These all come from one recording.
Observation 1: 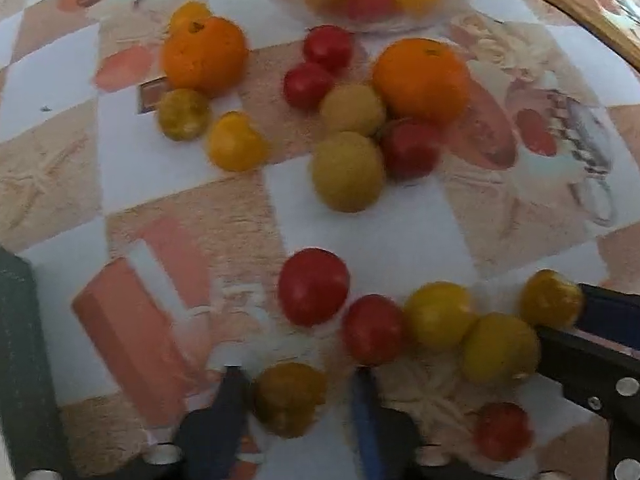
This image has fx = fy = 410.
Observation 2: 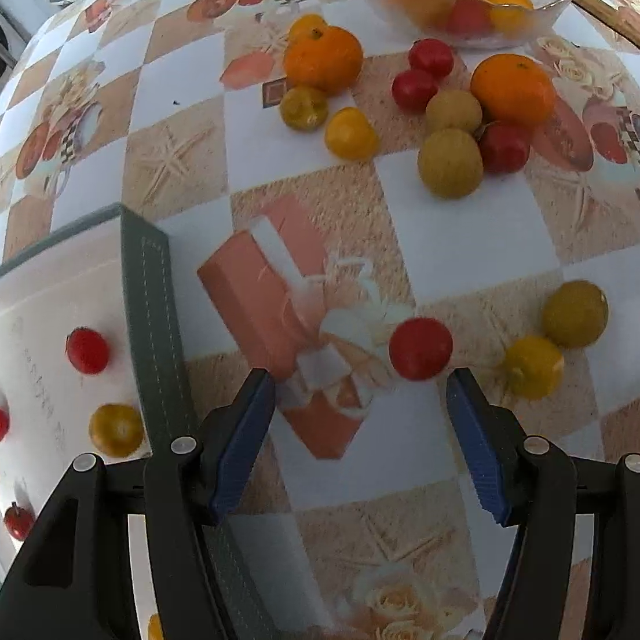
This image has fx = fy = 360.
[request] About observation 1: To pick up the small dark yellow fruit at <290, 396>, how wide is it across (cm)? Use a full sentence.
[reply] In reality, the small dark yellow fruit at <290, 396> is 2.1 centimeters wide.
